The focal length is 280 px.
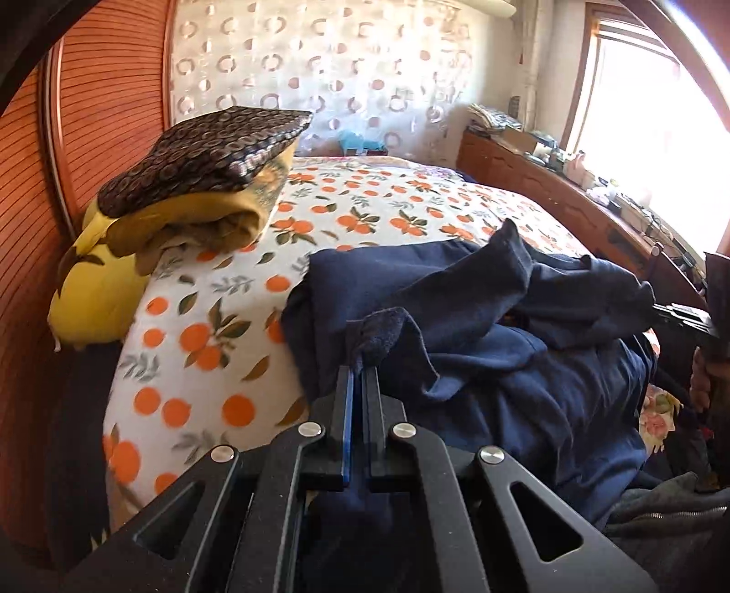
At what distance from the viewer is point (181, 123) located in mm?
263

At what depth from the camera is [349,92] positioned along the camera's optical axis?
1.62m

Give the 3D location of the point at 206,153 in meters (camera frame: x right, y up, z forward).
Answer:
(-0.128, 0.129, 0.188)

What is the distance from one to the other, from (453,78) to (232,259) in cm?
236.9

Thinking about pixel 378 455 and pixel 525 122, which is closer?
pixel 378 455

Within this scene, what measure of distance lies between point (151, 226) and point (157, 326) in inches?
3.92

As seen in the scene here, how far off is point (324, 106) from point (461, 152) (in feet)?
3.97

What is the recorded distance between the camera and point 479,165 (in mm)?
1881

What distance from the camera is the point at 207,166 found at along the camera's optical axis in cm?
19.2

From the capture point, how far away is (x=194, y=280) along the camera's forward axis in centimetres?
21.9

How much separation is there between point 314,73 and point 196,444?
86.18 inches

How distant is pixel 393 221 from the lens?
0.34m

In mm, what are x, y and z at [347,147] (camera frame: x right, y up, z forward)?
(-77, 1157, 1824)

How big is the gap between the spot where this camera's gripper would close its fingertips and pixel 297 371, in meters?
0.06

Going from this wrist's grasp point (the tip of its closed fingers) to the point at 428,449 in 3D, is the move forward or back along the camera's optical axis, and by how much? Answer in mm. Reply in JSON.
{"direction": "back", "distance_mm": 64}

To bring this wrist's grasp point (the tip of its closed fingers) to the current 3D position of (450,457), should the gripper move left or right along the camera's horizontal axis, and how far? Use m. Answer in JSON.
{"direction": "right", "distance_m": 0.026}

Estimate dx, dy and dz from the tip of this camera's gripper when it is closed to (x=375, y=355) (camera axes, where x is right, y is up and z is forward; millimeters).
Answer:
(8, 13, -8)

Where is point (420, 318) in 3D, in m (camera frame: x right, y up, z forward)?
(0.034, -0.006, 0.151)

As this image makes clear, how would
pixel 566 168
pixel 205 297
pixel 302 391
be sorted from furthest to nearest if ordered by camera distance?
1. pixel 566 168
2. pixel 205 297
3. pixel 302 391

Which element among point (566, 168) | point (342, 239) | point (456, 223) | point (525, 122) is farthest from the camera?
point (525, 122)

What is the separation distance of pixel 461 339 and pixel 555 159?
2.15 meters

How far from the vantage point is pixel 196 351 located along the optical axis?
17.2 cm

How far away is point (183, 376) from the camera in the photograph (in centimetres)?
15.7

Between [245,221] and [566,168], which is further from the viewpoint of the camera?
[566,168]

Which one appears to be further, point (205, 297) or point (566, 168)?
point (566, 168)

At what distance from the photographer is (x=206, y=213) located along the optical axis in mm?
211
